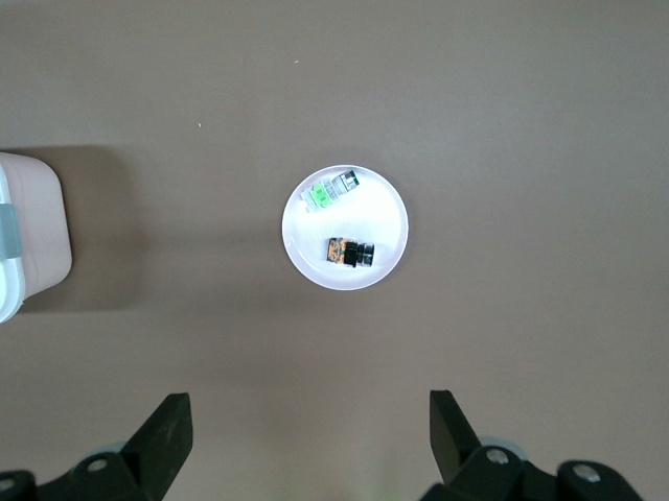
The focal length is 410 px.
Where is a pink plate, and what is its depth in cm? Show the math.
Location: (384, 220)
Edge pixels: (281, 228), (409, 228)
Apparent size = 409 - 281 = 128 px
Real size ≈ 18.8 cm
Distance = focal length * real size / apparent size = 410 * 18.8 / 128 = 60.2 cm
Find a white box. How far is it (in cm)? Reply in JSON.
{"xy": [31, 236], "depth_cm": 52.7}
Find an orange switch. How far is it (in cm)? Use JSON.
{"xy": [349, 252], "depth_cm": 59.8}
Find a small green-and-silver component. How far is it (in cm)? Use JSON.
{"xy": [331, 190], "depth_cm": 57.3}
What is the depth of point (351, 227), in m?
0.608
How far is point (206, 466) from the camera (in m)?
0.690
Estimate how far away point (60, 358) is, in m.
0.666
